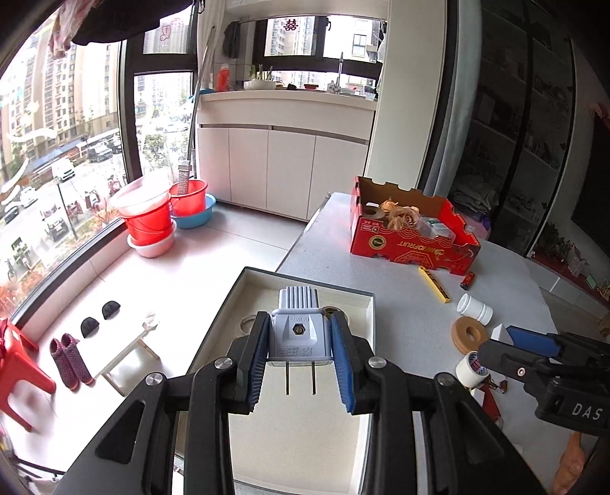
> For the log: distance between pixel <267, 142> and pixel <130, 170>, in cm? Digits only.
85.8
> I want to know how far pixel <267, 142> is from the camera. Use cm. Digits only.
122.5
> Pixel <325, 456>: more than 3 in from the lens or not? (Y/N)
Y.
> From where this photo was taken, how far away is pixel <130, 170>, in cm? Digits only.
106.7
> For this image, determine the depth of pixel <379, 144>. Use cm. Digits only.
91.9
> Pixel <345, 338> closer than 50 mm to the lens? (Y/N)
N.
